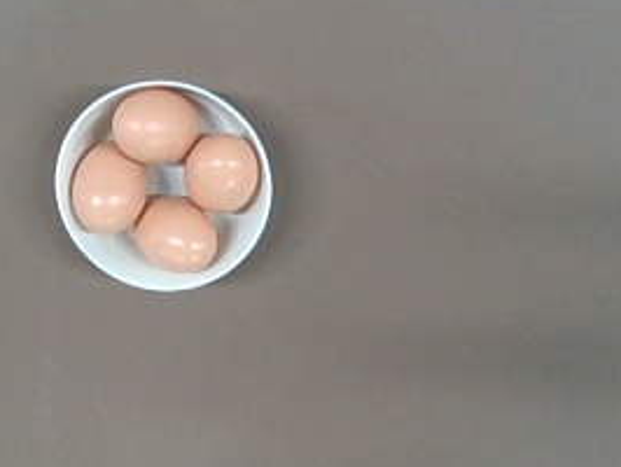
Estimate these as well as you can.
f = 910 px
Could you work out the distance between the surface at 617,89 and the surface at 309,173 in inches? No need to be exact. Answer in JSON.
Answer:
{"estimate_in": 7}
What's the range from the camera to the surface at 489,136 in inches? No need to be exact. Answer in JSON.
Answer:
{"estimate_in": 21}
does the surface at 580,244 exceed 9 inches in distance from the camera
Answer in JSON.
Answer:
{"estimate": true}
Range to the surface at 344,36 in inches? No need to be exact. Answer in JSON.
Answer:
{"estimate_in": 20}
Estimate how far from the lens the surface at 26,304 is. I need it in inches. No need to be exact. Answer in JSON.
Answer:
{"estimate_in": 22}
Looking at this photo, what's the depth of the surface at 617,89 in inches? No need to be exact. Answer in JSON.
Answer:
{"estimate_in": 21}
